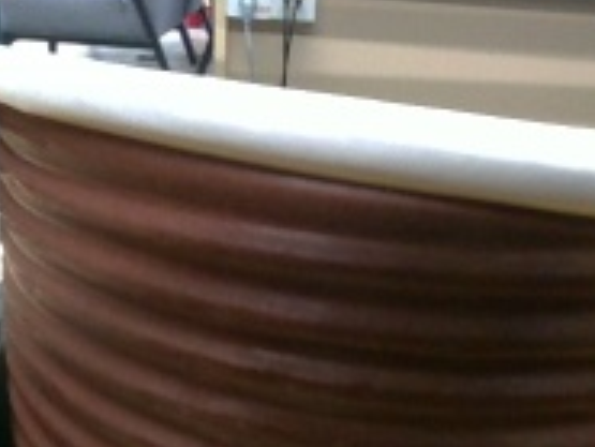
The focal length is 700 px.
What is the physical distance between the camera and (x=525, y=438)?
5.1cm

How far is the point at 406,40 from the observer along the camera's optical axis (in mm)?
1396

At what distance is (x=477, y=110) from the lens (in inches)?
56.81

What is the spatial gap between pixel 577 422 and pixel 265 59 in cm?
140.2

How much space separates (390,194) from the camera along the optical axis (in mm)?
46

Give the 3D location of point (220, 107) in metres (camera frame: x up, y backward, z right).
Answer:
(0.008, -0.047, -0.005)

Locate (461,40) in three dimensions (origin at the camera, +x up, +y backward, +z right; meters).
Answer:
(0.356, -1.392, 0.320)

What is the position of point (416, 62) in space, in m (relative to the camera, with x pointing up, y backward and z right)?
(0.317, -1.412, 0.236)

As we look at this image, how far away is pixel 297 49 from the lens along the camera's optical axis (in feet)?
4.63

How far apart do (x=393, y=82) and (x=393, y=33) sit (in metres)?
0.09

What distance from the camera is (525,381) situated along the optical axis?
0.05 meters

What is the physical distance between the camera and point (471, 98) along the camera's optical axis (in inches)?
56.42

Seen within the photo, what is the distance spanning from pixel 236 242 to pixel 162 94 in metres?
0.01

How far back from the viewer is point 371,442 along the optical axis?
50mm

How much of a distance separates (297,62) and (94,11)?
189.5 cm

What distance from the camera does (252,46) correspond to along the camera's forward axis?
1.40 meters
